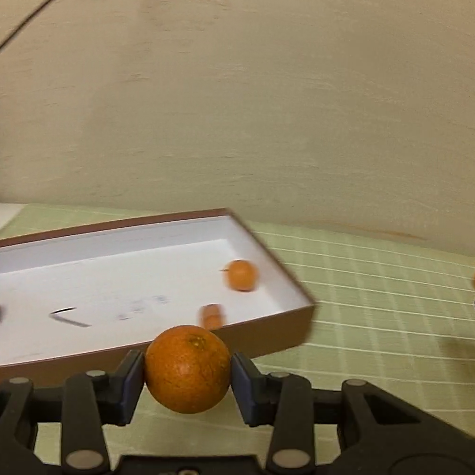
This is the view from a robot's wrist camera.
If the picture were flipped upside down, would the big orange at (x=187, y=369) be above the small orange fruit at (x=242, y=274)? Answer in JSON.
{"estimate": "yes"}
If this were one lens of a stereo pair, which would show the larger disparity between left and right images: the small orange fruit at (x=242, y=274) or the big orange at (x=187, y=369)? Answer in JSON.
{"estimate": "the big orange"}
